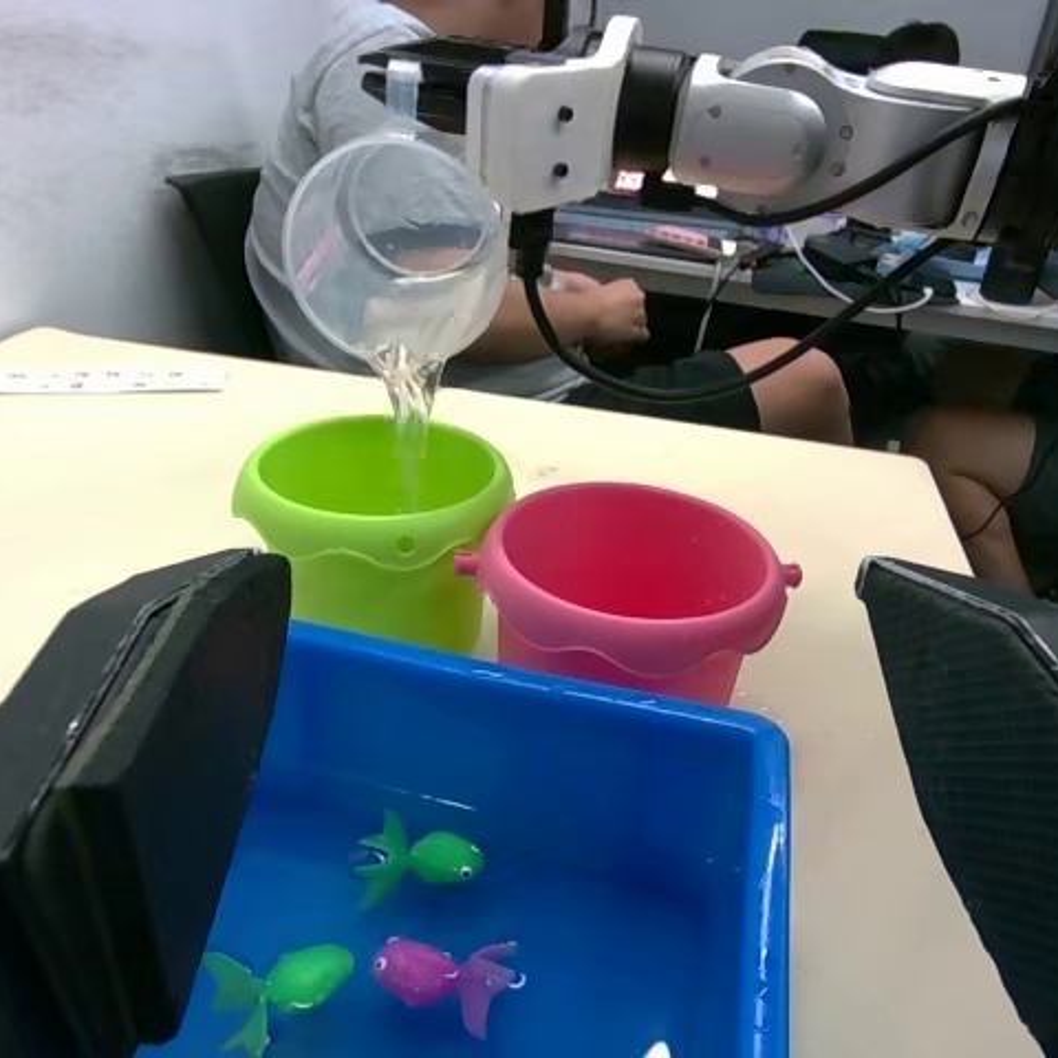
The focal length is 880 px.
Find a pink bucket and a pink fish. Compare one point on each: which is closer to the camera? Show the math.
Pink bucket: pixel (631, 585), depth ≈ 37.8 cm
Pink fish: pixel (419, 975), depth ≈ 23.4 cm
Comparison: 23.4 < 37.8
Closer: pink fish
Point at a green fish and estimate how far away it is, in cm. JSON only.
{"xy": [307, 975], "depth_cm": 23.2}
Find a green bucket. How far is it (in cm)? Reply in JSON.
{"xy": [322, 486], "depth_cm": 39.9}
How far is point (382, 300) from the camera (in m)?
0.341
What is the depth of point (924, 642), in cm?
8.5
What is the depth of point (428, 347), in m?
0.348
